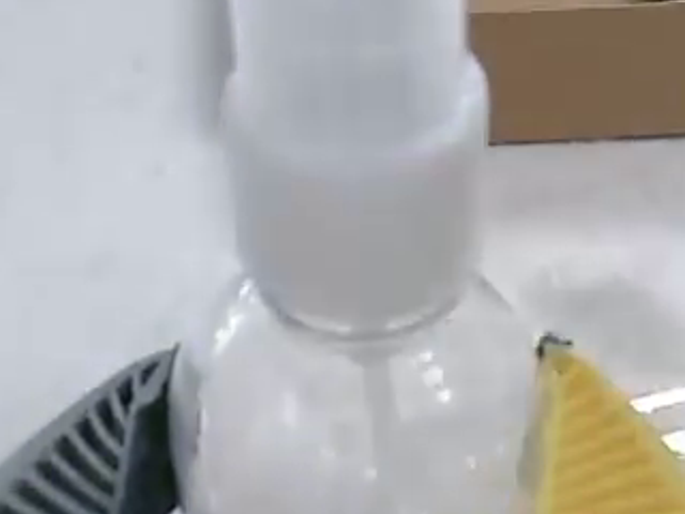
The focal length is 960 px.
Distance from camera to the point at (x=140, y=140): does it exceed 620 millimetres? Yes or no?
No.
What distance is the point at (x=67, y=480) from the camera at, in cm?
About 9.2 centimetres.
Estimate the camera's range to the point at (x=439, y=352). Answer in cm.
About 10.7 centimetres.
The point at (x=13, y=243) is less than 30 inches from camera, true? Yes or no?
Yes.
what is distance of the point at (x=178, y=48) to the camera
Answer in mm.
About 332 millimetres.
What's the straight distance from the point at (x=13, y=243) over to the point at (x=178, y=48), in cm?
About 10.0 centimetres.
